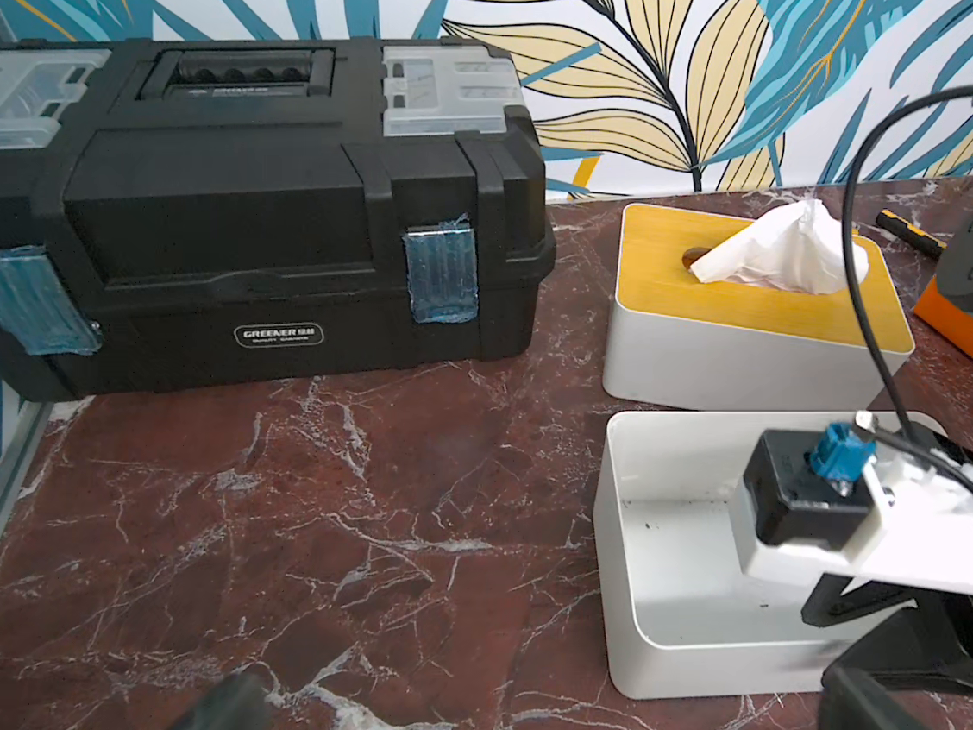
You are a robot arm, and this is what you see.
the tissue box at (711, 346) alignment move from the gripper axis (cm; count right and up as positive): 12.4, -8.9
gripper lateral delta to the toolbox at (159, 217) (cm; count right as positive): -22.7
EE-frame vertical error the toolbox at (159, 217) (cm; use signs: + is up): 0.8
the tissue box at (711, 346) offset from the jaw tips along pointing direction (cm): 31.9
